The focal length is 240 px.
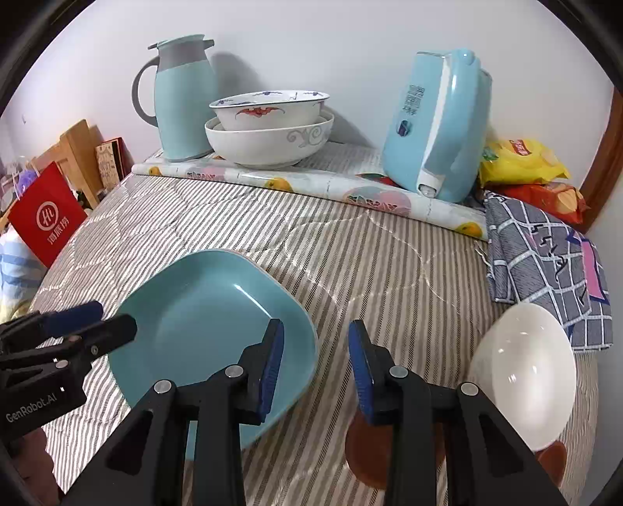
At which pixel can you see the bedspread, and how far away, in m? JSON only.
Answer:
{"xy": [351, 264], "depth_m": 0.236}

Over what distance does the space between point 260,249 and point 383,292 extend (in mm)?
131

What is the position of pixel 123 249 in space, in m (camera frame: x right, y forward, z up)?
(-0.258, 0.244, 0.022)

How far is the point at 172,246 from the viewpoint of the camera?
0.247m

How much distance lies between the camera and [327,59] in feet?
0.979

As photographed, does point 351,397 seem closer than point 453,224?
Yes

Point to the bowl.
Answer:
(524, 383)

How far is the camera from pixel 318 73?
0.323 metres

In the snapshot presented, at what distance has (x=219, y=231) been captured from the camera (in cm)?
26.2

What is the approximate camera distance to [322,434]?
5.64 inches

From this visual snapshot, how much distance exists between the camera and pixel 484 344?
0.136 meters

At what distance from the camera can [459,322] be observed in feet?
0.650

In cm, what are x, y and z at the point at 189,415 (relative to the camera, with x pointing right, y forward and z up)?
(-4.4, 6.3, -5.2)

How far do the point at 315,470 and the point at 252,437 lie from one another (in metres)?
0.062

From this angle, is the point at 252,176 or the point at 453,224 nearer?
the point at 453,224

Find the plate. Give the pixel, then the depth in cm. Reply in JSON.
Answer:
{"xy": [210, 331], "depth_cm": 17.4}

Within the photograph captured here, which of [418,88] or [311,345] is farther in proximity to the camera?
[418,88]

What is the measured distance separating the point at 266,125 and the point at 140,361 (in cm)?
28.7

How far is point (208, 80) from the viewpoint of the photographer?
0.294 meters

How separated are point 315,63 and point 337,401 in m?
0.478
